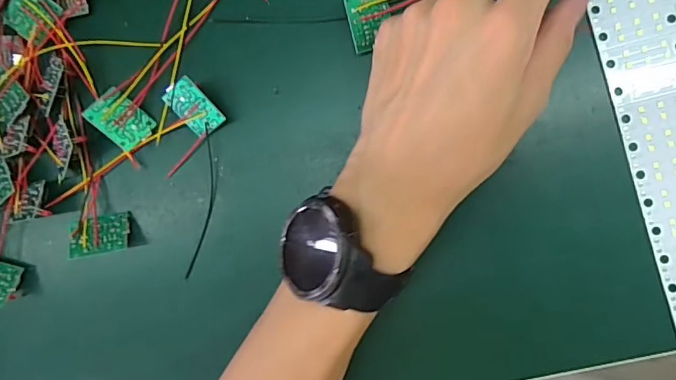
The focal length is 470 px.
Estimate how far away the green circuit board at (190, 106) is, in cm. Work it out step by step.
Edge pixels: (172, 84), (215, 130)
Physical size ≈ 3.9 cm
Size in pixels = √((215 - 172)² + (130 - 84)²) = 63 px
Depth = focal length × physical size / size in pixels = 470 × 3.9 / 63 = 29.1 cm
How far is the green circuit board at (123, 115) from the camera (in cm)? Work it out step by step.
Edge pixels: (96, 99), (145, 140)
Physical size ≈ 4.0 cm
Size in pixels = √((145 - 96)² + (140 - 99)²) = 64 px
Depth = focal length × physical size / size in pixels = 470 × 4.0 / 64 = 29.4 cm
